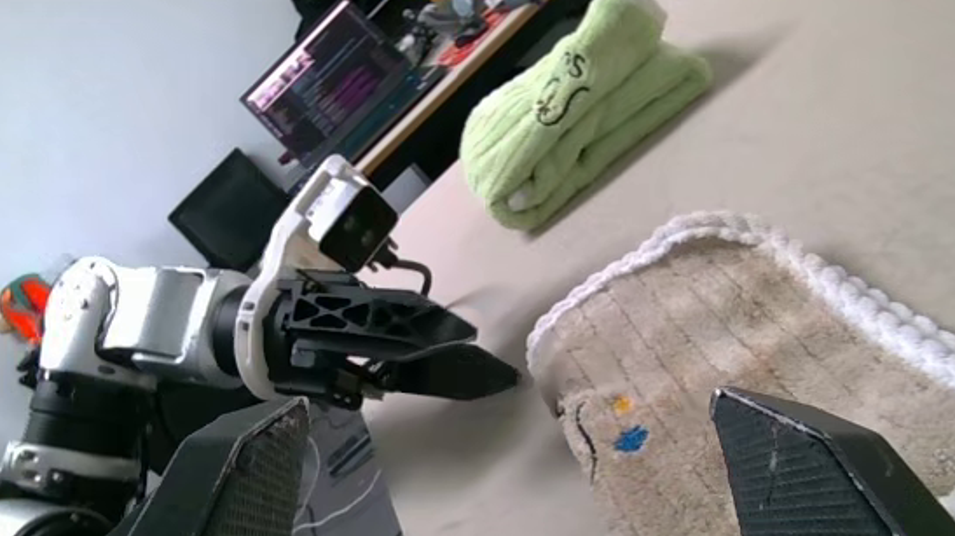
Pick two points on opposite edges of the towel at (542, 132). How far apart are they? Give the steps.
True size ≈ 14.3 cm
Edges: (473, 191), (660, 33)
Size in the image = sqrt((660 - 473)^2 + (191 - 33)^2) = 245 px
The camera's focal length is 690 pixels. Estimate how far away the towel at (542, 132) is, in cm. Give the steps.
Distance from the camera = focal length * true size / size in the image = 690 * 14.3 / 245 = 40.3 cm
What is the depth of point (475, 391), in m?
0.313
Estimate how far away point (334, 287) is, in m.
0.308
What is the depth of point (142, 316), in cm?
33.5
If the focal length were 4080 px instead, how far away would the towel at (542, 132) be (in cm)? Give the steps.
Distance from the camera = focal length * true size / size in the image = 4080 * 14.3 / 245 = 238.1 cm
